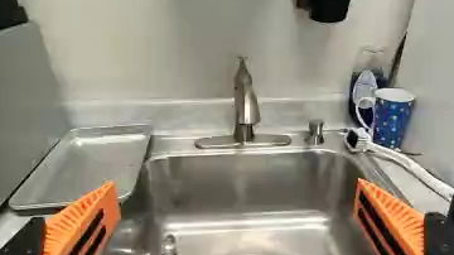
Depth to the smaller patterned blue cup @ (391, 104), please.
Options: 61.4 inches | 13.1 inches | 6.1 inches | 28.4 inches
28.4 inches

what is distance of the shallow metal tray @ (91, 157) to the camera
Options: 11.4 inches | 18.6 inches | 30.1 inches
30.1 inches

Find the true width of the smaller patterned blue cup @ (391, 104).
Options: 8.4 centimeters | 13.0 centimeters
13.0 centimeters

